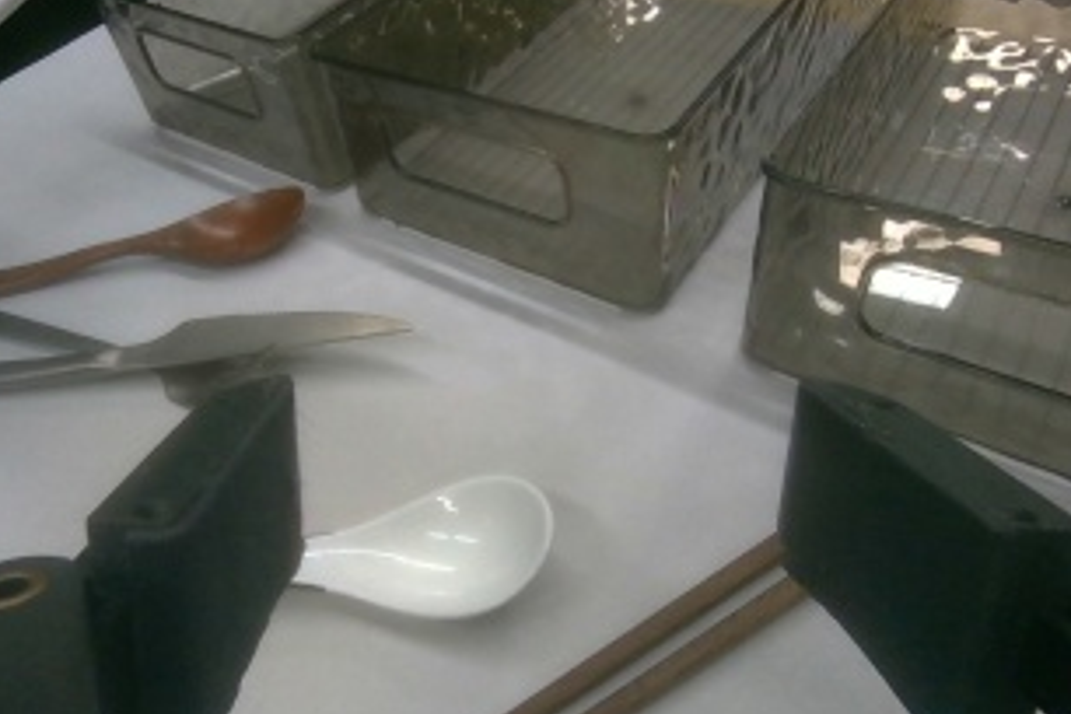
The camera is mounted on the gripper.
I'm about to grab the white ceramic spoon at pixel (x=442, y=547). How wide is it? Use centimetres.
Around 3.7 cm, I'd say.
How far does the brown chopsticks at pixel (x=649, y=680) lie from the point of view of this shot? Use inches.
About 7.7 in from the camera.
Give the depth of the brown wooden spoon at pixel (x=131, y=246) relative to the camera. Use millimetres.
The camera is 342 mm from the brown wooden spoon at pixel (x=131, y=246).
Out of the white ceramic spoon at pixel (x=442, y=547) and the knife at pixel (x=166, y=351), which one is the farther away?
That would be the knife.
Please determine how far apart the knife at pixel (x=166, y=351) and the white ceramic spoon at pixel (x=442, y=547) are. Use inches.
Somewhere around 5.5 in.
